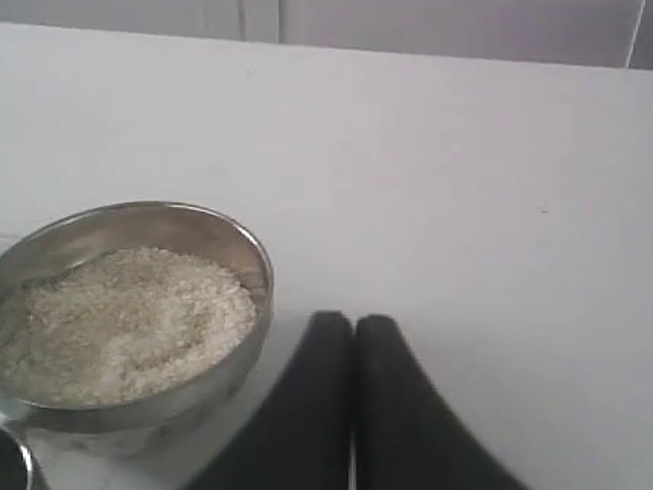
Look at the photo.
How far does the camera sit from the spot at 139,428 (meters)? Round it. 0.33 meters
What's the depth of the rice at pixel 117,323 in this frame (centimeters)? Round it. 37 centimeters
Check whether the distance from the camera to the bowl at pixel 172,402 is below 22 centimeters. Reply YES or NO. NO
